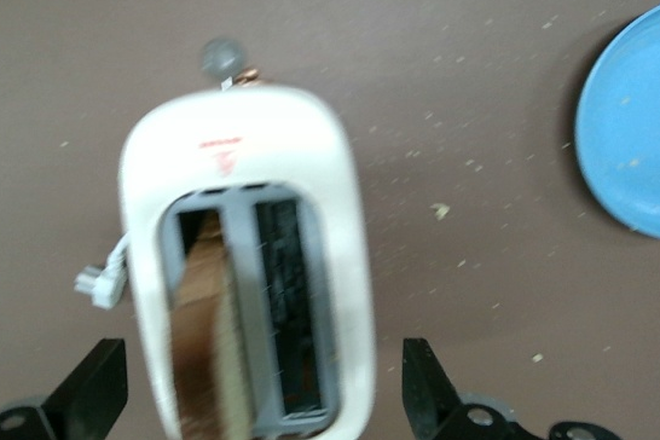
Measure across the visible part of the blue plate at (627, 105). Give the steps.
Actual span ≈ 15.8 cm
Edge pixels: (626, 28), (626, 224)
Span in the image = 224 − 28 = 196 px
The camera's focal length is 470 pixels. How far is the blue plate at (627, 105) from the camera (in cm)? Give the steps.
Depth = focal length × actual span / span in the image = 470 × 15.8 / 196 = 37.9 cm
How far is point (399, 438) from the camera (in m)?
0.44
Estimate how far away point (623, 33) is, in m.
0.36
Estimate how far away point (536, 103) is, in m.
0.39
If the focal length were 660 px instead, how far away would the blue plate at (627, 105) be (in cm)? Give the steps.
Depth = focal length × actual span / span in the image = 660 × 15.8 / 196 = 53.2 cm
